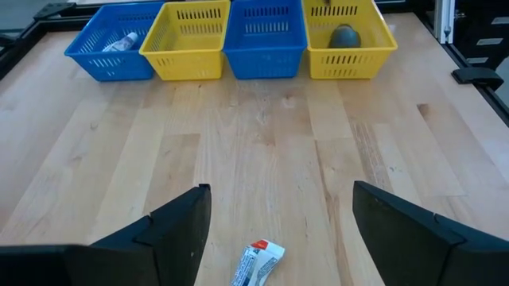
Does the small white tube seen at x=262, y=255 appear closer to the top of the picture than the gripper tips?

No.

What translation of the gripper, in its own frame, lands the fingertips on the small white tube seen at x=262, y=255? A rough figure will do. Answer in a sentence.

The end effector reaches the small white tube seen at x=262, y=255 with its fingertips after moving 1cm to the left, 10cm down and 7cm forward.

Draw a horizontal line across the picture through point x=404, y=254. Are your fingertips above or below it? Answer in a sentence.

The fingertips appear above point x=404, y=254 in the picture.

